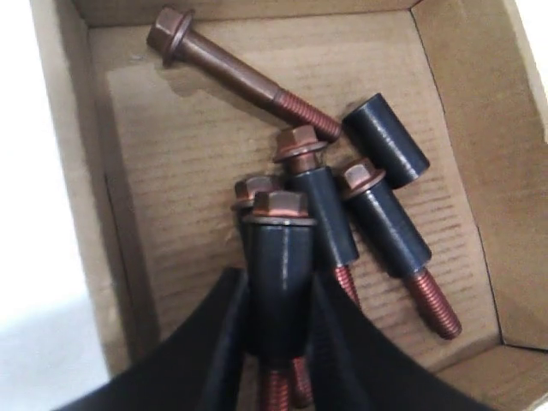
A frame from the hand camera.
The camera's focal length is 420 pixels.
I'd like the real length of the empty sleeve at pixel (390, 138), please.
3.2 cm.
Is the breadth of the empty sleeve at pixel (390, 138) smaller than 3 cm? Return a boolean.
True
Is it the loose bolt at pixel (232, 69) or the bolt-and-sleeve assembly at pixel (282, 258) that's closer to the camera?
The bolt-and-sleeve assembly.
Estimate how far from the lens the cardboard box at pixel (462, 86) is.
16.6 cm.
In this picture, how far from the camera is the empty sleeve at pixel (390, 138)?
14.6 cm.
